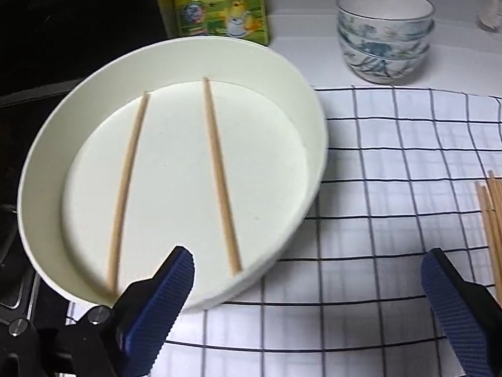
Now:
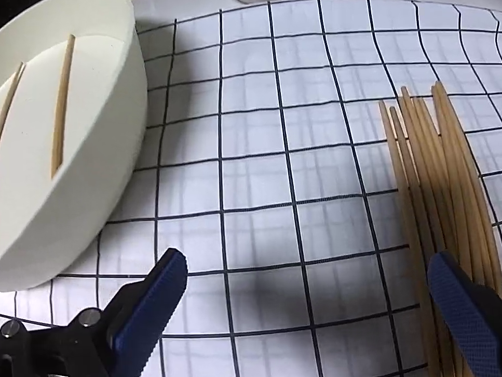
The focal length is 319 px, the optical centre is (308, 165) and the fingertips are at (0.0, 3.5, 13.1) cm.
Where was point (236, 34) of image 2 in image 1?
[368, 111]
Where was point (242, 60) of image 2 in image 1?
[375, 135]
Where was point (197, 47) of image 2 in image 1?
[335, 116]
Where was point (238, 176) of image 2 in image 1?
[383, 231]
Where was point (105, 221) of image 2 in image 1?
[277, 259]
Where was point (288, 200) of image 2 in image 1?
[418, 251]
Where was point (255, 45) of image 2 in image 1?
[384, 124]
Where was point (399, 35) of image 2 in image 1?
[486, 126]
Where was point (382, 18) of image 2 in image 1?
[475, 111]
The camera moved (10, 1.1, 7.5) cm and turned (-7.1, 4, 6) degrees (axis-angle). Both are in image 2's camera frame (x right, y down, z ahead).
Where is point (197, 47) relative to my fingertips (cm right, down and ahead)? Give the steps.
Match in image 1: (335, 116)
Lens distortion: too large to triangulate
Depth by eye ≈ 26.6 cm
Right of the camera ≈ -10.2 cm
Down from the camera ≈ -10.8 cm
Offset = (right, down, depth) - fingertips = (-10.2, -10.8, 26.6) - (0.0, 3.5, 13.1) = (-10.2, -14.3, 13.5) cm
Would the fingertips close on that exact spot? no
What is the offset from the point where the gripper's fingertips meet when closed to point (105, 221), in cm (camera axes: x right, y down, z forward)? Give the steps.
Match in image 1: (277, 259)
Lens distortion: too large to triangulate
Depth by eye ≈ 18.1 cm
Right of the camera ≈ -13.7 cm
Down from the camera ≈ 3.8 cm
Offset = (right, down, depth) - fingertips = (-13.7, 3.8, 18.1) - (0.0, 3.5, 13.1) = (-13.7, 0.3, 5.0) cm
Would the fingertips close on that exact spot? no
